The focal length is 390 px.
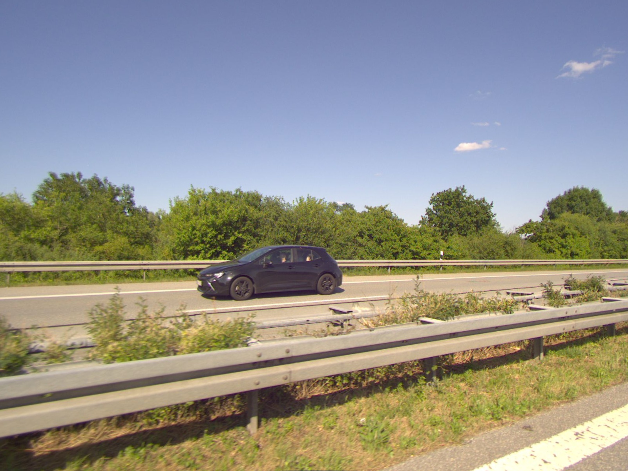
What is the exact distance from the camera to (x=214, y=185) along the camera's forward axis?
21648 millimetres

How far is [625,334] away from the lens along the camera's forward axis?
610 centimetres

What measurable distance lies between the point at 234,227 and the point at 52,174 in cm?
1618

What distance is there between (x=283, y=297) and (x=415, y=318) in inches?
265

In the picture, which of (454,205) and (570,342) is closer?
(570,342)

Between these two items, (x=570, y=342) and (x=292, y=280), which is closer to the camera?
(x=570, y=342)

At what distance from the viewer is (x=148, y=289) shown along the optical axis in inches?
454

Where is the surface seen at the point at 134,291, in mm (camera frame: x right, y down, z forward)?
(-5194, 1541, 11178)

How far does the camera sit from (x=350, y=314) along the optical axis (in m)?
4.66

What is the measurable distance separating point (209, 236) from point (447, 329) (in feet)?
52.8

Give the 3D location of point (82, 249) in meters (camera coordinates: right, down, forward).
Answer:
(-10.53, 0.63, 17.64)

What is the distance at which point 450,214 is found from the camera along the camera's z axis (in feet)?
145

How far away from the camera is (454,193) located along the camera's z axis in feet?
150

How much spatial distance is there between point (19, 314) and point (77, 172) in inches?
942

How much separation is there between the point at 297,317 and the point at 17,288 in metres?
10.6

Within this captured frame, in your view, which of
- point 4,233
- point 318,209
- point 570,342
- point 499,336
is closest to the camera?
point 499,336

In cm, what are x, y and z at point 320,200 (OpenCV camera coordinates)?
(45, -216, 2474)

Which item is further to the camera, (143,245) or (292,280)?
(143,245)

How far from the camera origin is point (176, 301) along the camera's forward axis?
9.56 m

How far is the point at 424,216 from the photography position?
49063 millimetres

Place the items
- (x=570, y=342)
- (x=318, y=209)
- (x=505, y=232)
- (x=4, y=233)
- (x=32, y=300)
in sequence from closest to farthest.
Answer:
1. (x=570, y=342)
2. (x=32, y=300)
3. (x=4, y=233)
4. (x=318, y=209)
5. (x=505, y=232)

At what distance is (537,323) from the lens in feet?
14.8

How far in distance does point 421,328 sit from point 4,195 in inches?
808
